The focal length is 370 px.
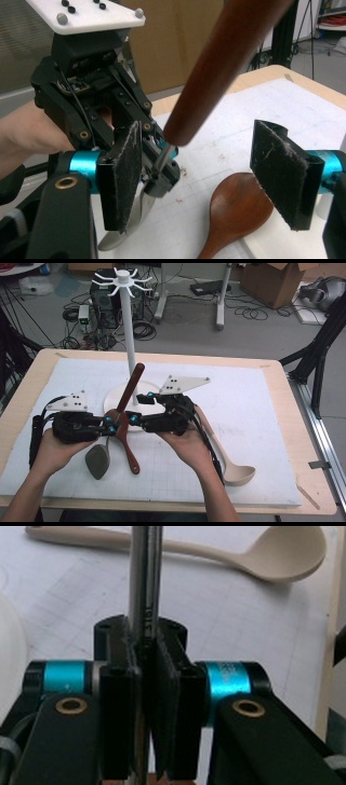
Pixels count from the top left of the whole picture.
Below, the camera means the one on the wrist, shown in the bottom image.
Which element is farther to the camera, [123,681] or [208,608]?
[208,608]

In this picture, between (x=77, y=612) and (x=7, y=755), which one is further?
(x=77, y=612)

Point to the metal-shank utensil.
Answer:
(145, 553)

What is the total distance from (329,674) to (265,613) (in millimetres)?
78

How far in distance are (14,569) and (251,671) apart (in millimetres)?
297

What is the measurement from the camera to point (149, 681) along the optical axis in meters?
0.092

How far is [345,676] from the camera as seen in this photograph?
134.0cm

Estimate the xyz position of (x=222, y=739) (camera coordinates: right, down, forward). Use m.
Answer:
(0.009, 0.016, 0.074)

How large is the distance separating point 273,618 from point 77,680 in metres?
0.322

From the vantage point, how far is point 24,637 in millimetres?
267

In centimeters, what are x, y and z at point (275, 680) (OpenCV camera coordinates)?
(8.2, 2.0, 32.9)

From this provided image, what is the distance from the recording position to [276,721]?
0.239ft

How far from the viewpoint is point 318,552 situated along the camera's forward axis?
0.380 m

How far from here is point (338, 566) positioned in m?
0.471

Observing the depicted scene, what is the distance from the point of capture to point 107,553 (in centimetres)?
37.0

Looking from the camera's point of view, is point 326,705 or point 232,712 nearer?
point 232,712

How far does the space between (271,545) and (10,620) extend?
0.935 ft

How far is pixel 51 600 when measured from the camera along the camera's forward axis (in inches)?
12.22
